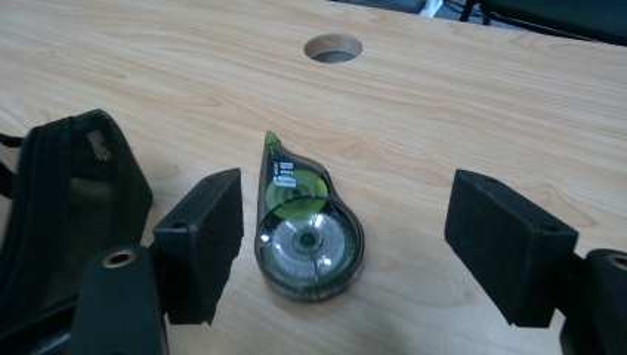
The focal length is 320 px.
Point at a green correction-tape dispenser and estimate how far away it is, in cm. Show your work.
Pixel: (309, 232)
Edges: (258, 214), (358, 221)
Span in pixels = sqrt((358 - 258)^2 + (221 - 214)^2) = 100 px
True span: about 4.8 cm
Distance from the camera = focal length * true span / span in pixels = 320 * 4.8 / 100 = 15.4 cm
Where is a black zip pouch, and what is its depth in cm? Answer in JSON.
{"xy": [77, 188], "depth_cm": 12.1}
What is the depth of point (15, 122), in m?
0.234
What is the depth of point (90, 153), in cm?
13.0
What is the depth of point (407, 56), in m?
0.259
